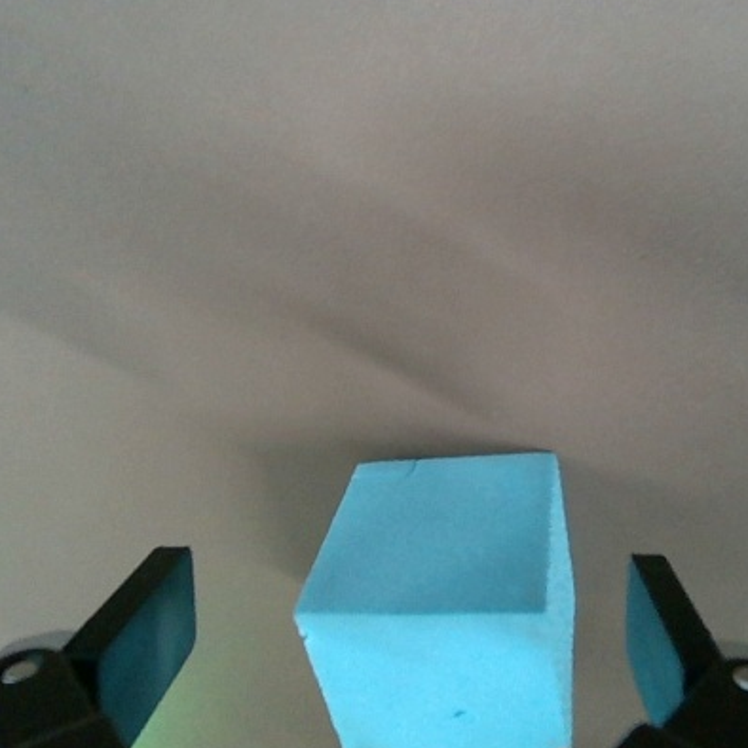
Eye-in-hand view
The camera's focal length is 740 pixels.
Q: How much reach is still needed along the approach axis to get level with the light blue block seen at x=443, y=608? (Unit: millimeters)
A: 6 mm more.
